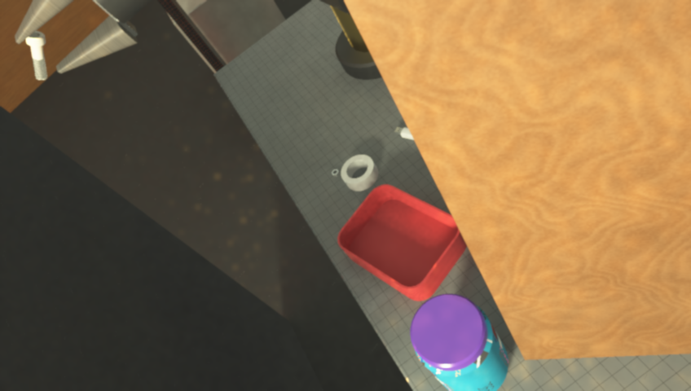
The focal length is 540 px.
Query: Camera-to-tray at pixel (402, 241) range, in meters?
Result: 0.676
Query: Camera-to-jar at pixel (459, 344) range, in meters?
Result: 0.471
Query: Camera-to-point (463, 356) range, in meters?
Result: 0.464
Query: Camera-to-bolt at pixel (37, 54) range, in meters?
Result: 0.600
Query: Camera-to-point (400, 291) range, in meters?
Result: 0.636
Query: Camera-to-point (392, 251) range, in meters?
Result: 0.675
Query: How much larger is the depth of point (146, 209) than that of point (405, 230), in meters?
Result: 1.620
